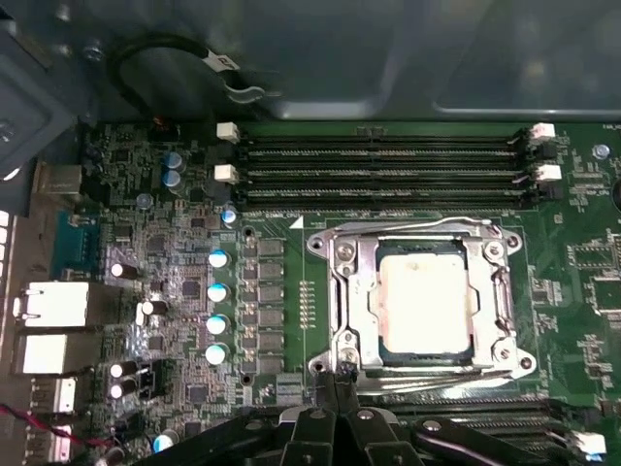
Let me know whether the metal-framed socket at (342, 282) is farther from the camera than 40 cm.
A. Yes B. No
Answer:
B
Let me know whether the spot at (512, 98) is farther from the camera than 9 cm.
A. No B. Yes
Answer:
B
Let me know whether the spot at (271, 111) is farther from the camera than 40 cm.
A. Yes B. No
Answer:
B
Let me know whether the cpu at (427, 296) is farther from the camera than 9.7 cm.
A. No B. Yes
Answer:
B
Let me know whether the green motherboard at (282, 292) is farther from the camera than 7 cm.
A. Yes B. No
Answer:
A
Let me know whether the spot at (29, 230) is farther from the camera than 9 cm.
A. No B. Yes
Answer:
B
